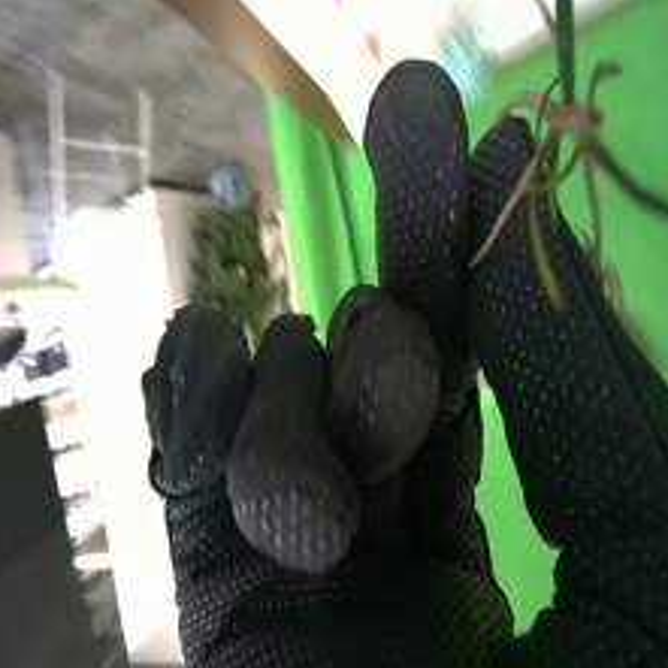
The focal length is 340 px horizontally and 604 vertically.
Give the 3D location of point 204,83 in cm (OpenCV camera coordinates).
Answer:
(-70.2, -76.2, 183.7)

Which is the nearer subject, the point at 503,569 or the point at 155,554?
the point at 503,569

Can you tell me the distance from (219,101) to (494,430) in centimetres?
174.7

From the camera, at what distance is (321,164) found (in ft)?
4.474

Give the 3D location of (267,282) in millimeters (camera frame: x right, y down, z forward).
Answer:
(-550, -239, 2832)

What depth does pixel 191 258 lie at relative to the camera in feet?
9.384

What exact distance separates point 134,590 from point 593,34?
3653 mm

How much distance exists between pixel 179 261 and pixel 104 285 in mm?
630

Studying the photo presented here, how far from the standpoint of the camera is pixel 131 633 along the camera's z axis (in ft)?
9.881

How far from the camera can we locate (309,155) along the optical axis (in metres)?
1.333

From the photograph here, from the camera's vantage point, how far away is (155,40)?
155.5cm

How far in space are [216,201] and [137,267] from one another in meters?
0.686

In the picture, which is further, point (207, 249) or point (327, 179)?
point (207, 249)

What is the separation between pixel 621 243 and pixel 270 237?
2.677 meters

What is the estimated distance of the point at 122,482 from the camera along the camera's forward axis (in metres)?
2.908

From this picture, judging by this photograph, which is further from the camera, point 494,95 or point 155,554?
point 155,554

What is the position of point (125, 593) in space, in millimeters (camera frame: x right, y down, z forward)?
(-1840, 1291, 2996)

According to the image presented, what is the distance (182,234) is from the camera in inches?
109.45

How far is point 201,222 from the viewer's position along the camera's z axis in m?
2.772

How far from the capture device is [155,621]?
116.11 inches

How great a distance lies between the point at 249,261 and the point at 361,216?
5.296 feet
